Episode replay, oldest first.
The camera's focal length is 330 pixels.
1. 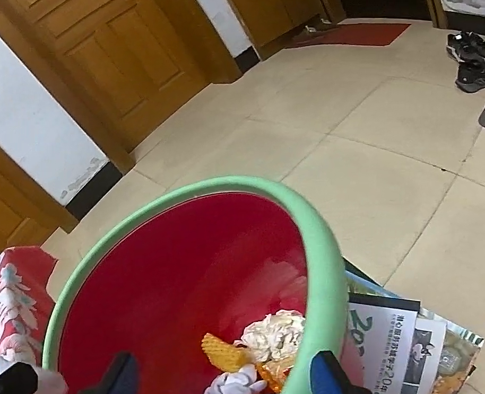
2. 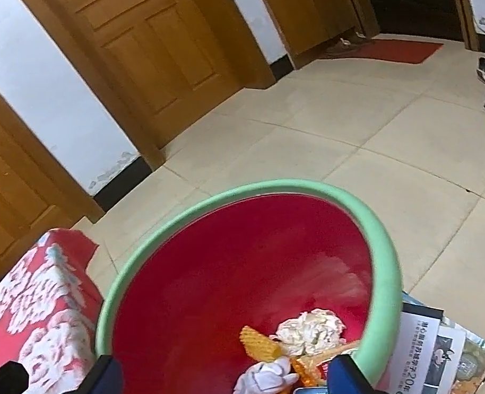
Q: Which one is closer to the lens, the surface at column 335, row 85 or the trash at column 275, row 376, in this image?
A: trash at column 275, row 376
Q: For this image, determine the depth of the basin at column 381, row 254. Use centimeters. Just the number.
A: 17.3
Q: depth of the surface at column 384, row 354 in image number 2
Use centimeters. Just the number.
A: 13.8
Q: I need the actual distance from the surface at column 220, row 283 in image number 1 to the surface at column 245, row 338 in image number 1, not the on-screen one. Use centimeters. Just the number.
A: 9.6
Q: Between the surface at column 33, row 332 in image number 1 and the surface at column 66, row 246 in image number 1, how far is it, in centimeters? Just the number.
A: 148.3
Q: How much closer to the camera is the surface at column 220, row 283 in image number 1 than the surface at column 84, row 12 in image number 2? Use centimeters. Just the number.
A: 115.3
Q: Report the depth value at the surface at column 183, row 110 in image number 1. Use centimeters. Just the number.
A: 202.3
